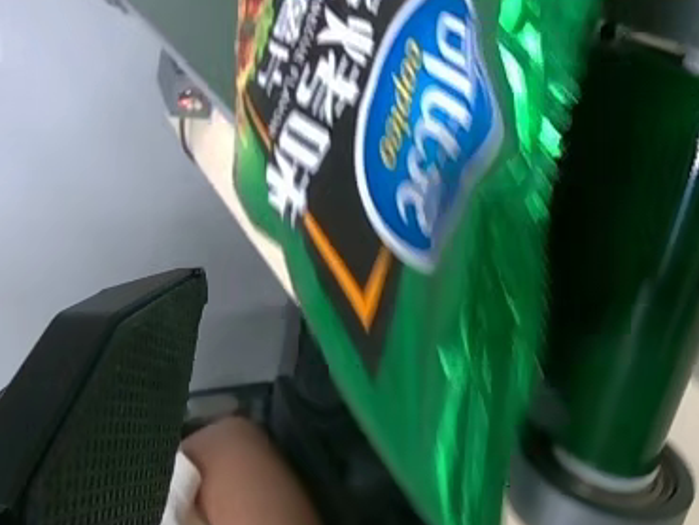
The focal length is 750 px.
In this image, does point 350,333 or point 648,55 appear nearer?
point 648,55

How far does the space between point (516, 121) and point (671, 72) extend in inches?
0.96

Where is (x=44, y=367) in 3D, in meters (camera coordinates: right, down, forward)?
(-0.029, 0.010, 0.073)

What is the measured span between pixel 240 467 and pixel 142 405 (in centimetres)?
79.5

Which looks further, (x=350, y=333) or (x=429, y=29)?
(x=350, y=333)

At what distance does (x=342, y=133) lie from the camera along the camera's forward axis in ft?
0.48

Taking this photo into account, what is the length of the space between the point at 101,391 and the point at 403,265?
61 millimetres

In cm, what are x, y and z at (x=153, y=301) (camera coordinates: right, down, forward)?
(-2.2, 0.4, 8.7)

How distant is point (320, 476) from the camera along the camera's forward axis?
86.2cm

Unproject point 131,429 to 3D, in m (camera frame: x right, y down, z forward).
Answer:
(-0.022, 0.017, 0.079)

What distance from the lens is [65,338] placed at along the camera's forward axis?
7.6cm

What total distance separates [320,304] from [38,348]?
3.60 inches

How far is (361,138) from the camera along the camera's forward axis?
0.14 m

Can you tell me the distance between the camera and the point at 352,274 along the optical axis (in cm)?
14.6

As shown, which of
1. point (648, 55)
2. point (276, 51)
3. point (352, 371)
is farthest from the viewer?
point (276, 51)

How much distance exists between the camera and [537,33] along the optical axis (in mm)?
86

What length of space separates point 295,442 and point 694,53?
831 millimetres

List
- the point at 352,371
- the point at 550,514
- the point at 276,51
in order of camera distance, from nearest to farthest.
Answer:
1. the point at 550,514
2. the point at 352,371
3. the point at 276,51

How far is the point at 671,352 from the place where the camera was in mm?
106

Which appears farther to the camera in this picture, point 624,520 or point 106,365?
point 624,520

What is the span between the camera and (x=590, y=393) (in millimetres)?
114

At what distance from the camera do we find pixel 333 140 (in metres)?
0.15

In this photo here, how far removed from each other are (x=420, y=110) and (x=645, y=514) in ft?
0.24
